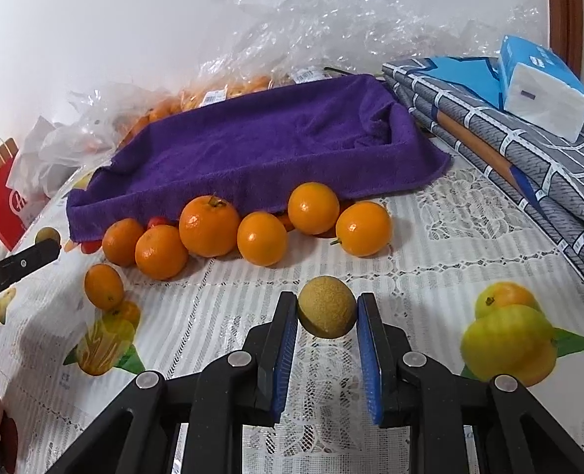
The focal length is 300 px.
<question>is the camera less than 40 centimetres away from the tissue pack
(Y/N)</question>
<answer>Y</answer>
